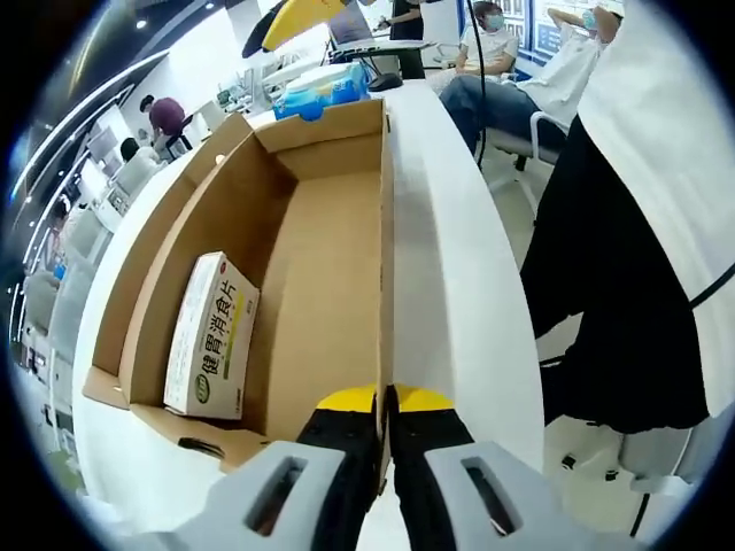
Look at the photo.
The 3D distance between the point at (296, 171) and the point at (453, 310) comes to 24.3 centimetres.
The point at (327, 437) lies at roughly 6.4 centimetres from the camera.
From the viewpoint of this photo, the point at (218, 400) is 12.9 centimetres away.
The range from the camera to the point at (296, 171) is 27.0 centimetres.
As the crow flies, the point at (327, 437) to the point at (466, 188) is 25.6 centimetres.
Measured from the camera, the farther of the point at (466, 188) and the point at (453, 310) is the point at (466, 188).
